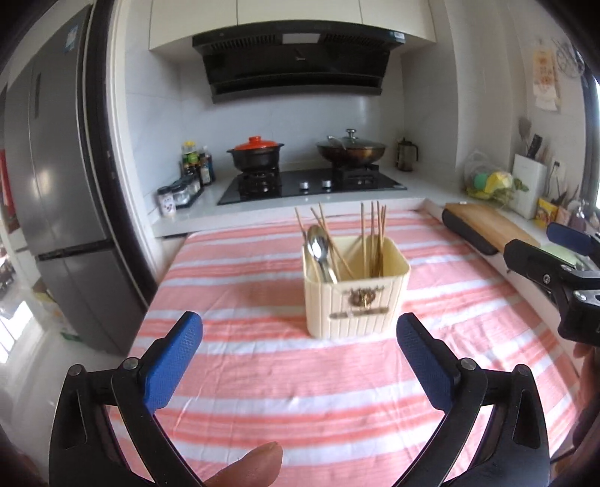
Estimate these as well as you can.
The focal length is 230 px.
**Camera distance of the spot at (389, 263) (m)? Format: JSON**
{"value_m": 0.370}

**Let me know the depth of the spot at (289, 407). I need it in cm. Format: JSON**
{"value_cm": 26.1}

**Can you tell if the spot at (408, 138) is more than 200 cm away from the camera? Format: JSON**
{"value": false}

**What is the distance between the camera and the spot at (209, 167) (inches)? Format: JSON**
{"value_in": 42.8}

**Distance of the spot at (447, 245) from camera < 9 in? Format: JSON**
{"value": false}

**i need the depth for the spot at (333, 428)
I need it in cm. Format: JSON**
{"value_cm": 22.9}

